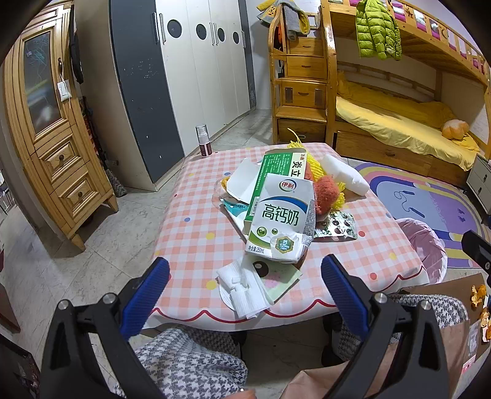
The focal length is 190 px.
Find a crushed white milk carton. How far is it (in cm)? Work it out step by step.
Location: (276, 237)
Edge pixels: (274, 259), (295, 177)
Apparent size = sqrt((295 - 274)**2 + (259 - 177)**2) = 85 px
Real size ~ 10.4 cm
Distance = focal length * real size / apparent size = 190 * 10.4 / 85 = 23.2 cm
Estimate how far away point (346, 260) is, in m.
0.241
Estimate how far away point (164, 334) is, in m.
0.197
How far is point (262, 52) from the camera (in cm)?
202.4
